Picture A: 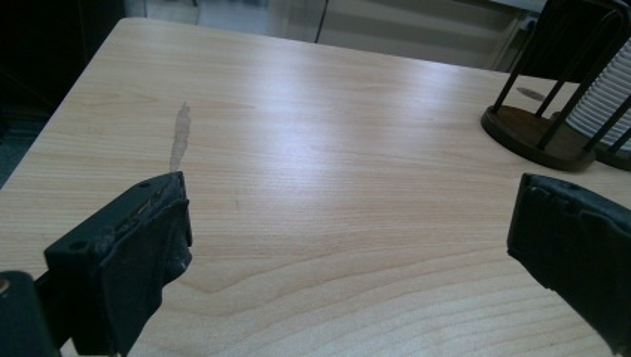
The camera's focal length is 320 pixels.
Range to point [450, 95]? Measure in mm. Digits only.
387

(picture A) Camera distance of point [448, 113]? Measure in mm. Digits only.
340

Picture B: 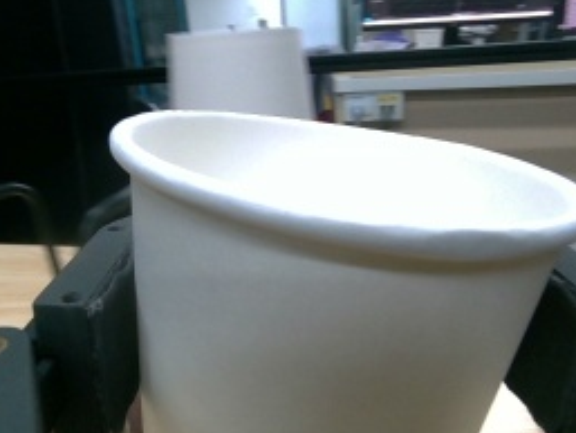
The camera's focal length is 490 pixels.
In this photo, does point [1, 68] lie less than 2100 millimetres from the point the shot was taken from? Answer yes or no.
Yes.

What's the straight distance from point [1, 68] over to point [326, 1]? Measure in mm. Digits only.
3646

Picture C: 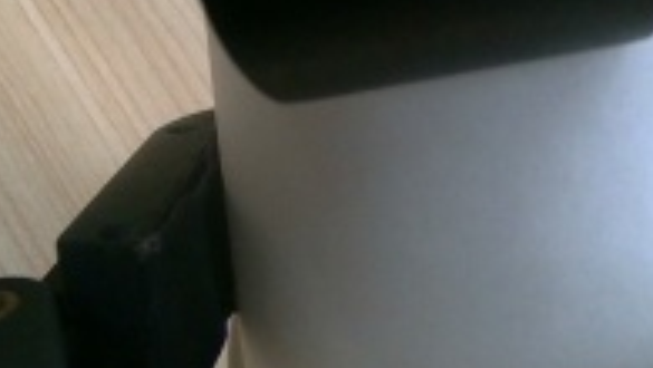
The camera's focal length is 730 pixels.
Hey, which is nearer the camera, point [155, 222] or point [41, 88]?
point [155, 222]

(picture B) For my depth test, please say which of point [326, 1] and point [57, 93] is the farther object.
point [326, 1]

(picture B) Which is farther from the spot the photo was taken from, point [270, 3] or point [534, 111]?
point [270, 3]

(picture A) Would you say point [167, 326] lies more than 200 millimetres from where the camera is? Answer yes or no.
No.

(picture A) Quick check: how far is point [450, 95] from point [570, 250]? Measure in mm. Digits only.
347

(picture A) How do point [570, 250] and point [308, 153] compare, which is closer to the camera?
point [570, 250]

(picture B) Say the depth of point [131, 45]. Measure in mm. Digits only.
1485

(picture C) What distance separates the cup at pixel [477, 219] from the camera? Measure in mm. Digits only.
58

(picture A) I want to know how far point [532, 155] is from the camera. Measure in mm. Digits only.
293

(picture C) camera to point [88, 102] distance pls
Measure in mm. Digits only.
157

